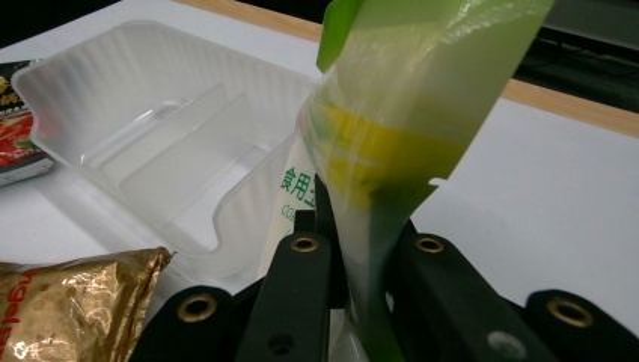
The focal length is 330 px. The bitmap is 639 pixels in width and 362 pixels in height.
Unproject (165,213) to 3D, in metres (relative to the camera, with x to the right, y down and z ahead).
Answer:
(-0.124, 0.026, 0.263)

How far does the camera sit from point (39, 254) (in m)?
0.26

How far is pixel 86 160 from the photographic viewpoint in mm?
314

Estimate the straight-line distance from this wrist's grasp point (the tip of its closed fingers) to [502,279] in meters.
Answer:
0.18

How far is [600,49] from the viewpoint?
158.9 cm

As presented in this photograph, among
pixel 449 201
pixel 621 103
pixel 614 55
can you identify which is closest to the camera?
pixel 449 201

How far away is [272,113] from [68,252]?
19.5 centimetres

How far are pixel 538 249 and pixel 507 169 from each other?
0.267 ft

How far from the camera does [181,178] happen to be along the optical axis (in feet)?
0.87

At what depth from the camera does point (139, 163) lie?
24.8 centimetres

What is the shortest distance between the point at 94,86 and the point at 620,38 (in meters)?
1.67

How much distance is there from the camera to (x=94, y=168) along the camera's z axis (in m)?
0.31

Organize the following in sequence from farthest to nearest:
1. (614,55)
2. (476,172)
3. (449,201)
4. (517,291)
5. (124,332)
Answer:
(614,55)
(476,172)
(449,201)
(517,291)
(124,332)

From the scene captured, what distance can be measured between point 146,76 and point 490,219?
1.161 feet

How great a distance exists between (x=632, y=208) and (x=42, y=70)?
1.628 ft

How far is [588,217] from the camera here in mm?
264

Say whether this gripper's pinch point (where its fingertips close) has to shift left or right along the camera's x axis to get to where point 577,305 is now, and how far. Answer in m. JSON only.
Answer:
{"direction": "right", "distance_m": 0.037}

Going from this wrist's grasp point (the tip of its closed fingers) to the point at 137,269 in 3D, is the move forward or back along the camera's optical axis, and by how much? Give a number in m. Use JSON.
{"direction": "forward", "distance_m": 0.094}

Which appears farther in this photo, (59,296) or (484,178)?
(484,178)

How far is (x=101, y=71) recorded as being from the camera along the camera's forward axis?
0.30 metres

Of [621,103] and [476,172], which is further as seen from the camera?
[621,103]

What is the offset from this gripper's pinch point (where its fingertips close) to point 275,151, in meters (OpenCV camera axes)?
(-0.035, -0.024, 0.081)

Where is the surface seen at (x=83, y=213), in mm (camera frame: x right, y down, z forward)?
(-202, 28, 279)

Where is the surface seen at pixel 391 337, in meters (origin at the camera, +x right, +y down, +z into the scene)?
(0.017, 0.038, 0.079)

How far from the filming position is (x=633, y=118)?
354 mm

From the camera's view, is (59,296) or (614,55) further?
(614,55)

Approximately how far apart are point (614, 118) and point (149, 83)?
49.9cm
